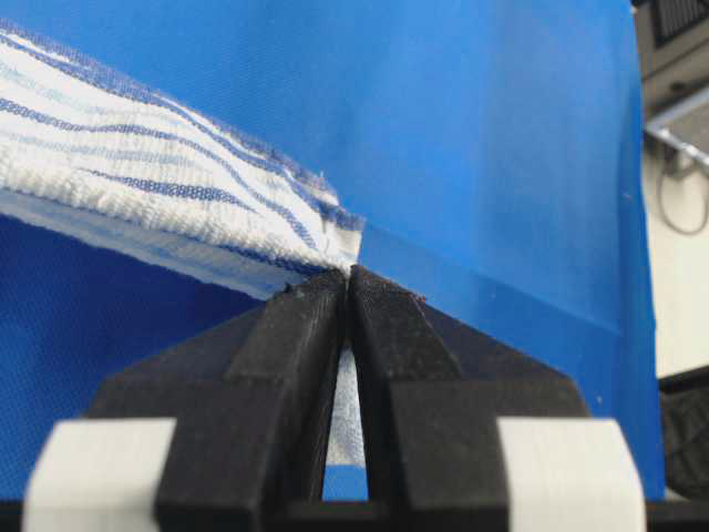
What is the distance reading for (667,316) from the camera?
1.342 m

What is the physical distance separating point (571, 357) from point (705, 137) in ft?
4.107

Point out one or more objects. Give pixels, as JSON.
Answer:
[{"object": "table covering", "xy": [466, 132]}, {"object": "towel", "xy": [143, 176]}]

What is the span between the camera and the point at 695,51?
48.53 inches

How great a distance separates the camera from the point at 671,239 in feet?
4.742

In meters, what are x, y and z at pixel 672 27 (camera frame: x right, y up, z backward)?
(0.613, 0.435, -1.297)

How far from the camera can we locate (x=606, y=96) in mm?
427

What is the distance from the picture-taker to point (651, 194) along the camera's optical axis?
4.821 ft

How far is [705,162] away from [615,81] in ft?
3.854

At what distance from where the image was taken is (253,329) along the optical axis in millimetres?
103

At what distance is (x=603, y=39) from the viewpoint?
0.446 metres

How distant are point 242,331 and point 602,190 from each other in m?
0.330

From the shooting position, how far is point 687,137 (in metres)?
1.387

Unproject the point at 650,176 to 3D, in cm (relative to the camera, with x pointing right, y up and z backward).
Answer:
(65.3, 18.0, -148.6)
